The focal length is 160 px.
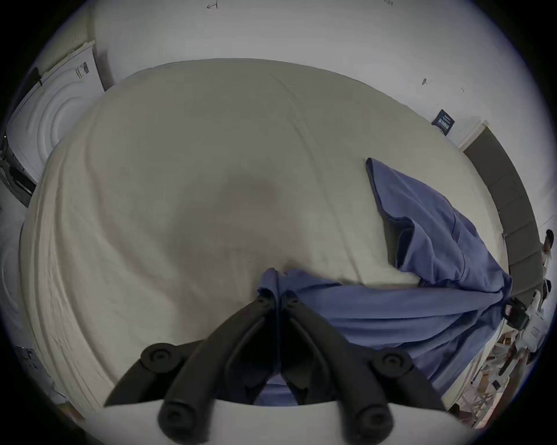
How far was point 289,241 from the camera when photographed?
0.14 m

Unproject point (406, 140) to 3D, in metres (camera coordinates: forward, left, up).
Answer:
(0.284, -0.306, 0.198)

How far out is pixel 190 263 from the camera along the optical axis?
12.0 centimetres

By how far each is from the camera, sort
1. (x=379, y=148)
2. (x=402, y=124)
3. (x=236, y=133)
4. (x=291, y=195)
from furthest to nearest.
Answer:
(x=402, y=124) → (x=379, y=148) → (x=236, y=133) → (x=291, y=195)

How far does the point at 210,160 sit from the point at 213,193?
4.5cm

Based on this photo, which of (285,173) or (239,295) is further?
(285,173)

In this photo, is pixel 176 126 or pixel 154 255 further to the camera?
pixel 176 126

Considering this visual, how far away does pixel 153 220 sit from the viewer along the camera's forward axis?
0.418 feet

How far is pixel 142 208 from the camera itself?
0.13m

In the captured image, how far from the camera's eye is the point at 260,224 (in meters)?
0.14

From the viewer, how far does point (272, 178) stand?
0.543ft

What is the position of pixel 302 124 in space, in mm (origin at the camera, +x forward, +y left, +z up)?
(217, -35, 148)

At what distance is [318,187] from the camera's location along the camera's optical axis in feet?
0.56

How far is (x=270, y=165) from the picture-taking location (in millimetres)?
172

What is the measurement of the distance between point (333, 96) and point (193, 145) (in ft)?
1.11

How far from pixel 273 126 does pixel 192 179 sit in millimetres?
133

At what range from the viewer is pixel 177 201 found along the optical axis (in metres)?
0.14

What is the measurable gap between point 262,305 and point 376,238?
5.62 inches

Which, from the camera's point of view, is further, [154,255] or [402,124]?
[402,124]

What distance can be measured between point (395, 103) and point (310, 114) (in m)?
0.55

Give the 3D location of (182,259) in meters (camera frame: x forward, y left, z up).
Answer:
(0.120, 0.081, -0.030)

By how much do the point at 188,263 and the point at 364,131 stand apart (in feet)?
1.09

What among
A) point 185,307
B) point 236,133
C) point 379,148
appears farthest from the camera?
point 379,148
